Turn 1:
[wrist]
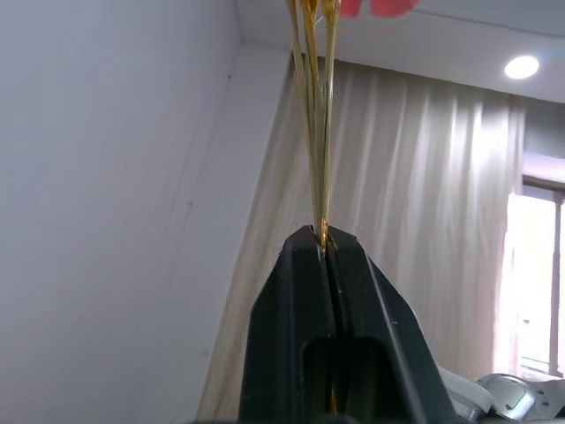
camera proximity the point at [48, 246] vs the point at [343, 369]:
The point at [343, 369].
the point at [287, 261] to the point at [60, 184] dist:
0.89 m.
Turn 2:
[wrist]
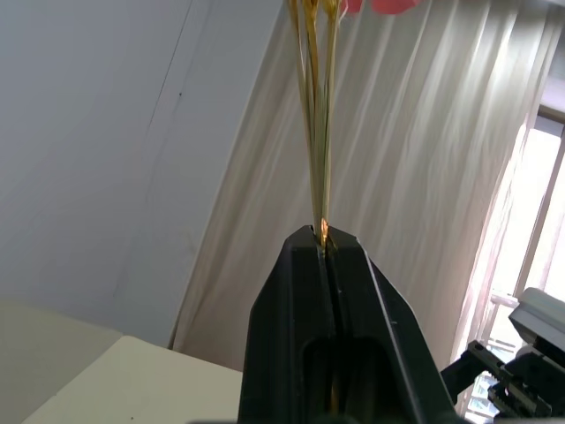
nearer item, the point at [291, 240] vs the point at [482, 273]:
The point at [291, 240].
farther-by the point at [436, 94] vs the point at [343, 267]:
1.24 m.
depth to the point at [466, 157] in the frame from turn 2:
1.32 m.
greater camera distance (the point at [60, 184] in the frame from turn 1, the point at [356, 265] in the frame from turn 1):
The point at [60, 184] in the frame from turn 1.
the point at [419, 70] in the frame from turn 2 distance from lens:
1.31 m.
